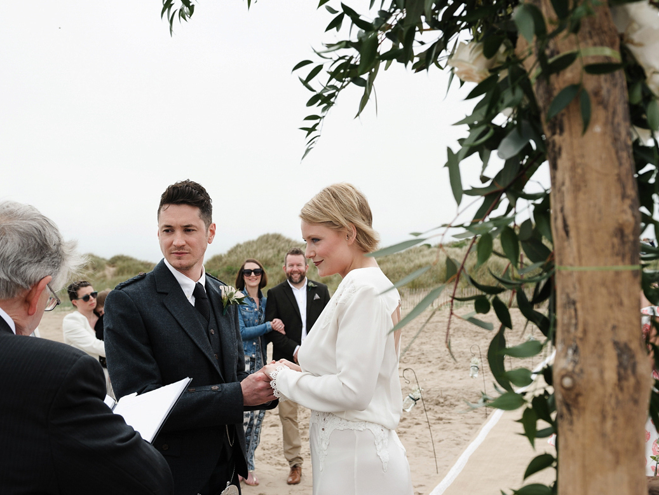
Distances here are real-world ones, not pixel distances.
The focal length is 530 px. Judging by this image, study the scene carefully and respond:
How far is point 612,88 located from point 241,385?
208 cm

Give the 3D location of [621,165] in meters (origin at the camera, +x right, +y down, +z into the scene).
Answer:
(0.36, -0.10, 0.65)

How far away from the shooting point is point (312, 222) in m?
2.50

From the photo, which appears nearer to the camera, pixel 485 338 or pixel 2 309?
pixel 2 309

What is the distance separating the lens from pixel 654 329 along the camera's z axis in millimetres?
860

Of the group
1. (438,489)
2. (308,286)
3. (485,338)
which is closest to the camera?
(438,489)

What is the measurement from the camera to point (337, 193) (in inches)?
100

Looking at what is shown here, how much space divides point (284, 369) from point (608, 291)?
198 cm

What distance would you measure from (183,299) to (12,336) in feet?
3.63

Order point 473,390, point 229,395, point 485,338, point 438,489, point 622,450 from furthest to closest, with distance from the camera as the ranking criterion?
point 485,338, point 473,390, point 438,489, point 229,395, point 622,450

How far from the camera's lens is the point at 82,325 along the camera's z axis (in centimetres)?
590

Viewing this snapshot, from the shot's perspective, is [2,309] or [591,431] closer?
[591,431]

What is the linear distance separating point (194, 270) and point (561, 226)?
2.22 m

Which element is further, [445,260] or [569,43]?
[445,260]

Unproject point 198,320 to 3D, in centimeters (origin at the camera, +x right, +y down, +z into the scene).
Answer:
(-62, 34, 254)

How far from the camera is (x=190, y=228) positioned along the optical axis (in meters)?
2.69

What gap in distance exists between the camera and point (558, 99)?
0.64 meters

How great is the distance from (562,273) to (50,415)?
1.29m

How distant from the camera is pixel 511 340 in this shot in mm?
11814

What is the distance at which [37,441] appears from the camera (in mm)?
1374

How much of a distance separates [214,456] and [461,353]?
402 inches

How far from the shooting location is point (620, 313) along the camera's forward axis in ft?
2.09

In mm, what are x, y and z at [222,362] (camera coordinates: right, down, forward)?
(-521, 564, 2613)
